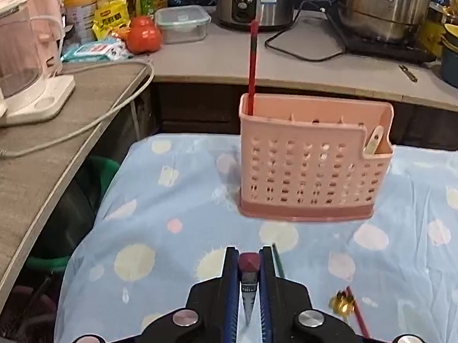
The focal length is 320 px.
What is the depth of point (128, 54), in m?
0.720
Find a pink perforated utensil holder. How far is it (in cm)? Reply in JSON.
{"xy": [306, 167], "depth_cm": 36.3}
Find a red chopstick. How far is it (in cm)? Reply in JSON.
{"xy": [252, 84], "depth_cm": 36.2}
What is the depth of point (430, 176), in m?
0.462
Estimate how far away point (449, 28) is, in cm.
72.6
